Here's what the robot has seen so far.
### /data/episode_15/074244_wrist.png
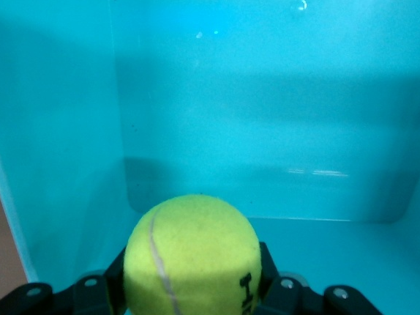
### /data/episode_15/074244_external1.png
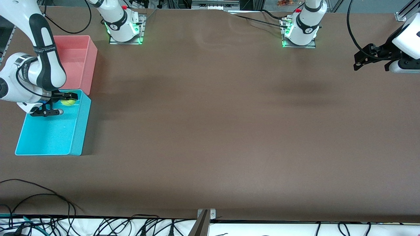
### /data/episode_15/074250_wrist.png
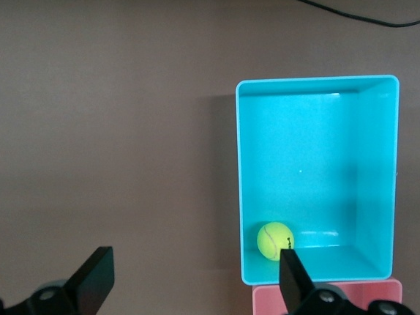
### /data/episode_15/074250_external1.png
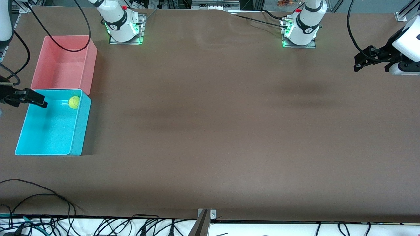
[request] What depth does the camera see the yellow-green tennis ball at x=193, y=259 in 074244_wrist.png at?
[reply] Approximately 0.110 metres.
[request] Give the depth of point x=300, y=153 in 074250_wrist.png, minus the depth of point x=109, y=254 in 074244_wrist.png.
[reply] 0.328 metres.
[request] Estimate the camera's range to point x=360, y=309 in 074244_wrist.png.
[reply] Approximately 0.096 metres.
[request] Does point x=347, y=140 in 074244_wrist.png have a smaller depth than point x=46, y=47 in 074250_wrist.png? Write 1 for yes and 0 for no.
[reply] 1
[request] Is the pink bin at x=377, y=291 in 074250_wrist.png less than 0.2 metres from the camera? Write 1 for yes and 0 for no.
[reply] 0
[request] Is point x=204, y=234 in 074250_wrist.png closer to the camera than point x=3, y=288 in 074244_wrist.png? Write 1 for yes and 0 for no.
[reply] 0
